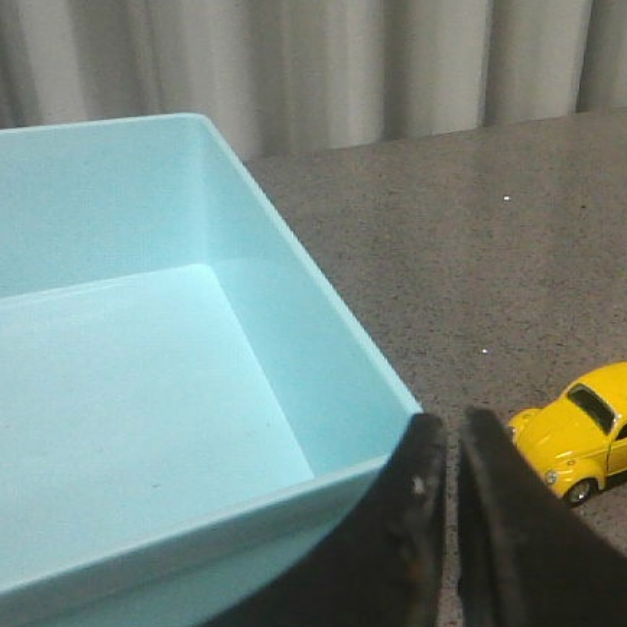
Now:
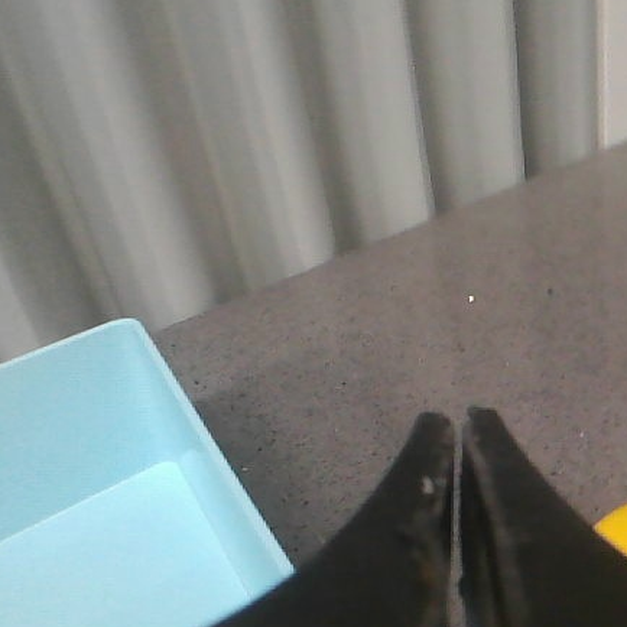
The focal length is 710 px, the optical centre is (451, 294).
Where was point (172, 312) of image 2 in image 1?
hidden
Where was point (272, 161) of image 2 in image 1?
[343, 28]
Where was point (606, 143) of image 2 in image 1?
out of view
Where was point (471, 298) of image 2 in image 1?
[507, 198]
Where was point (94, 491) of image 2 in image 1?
[135, 271]
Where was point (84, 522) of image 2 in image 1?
[122, 294]
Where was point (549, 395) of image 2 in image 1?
[566, 286]
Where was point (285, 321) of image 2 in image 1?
[326, 182]
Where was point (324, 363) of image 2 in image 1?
[359, 221]
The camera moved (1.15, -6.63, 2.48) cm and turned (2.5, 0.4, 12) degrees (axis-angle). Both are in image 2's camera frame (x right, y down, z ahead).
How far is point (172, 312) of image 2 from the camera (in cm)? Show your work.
In image 1: hidden, so can't triangulate
Depth ≈ 60.7 cm
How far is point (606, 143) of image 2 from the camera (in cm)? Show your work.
In image 1: out of view, so can't triangulate
Depth ≈ 87.6 cm
